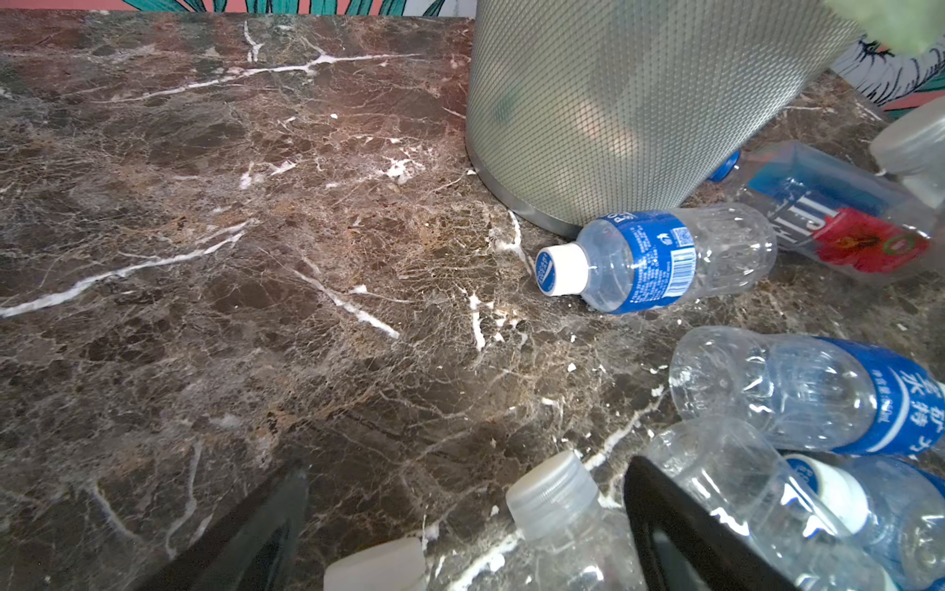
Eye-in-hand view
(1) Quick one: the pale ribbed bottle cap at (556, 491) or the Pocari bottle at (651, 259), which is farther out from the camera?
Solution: the Pocari bottle
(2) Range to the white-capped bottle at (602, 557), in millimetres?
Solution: 174 millimetres
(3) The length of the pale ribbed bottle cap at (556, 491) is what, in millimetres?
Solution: 38 millimetres
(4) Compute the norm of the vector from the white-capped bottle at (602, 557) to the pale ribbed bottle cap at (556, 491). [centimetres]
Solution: 6.9 centimetres
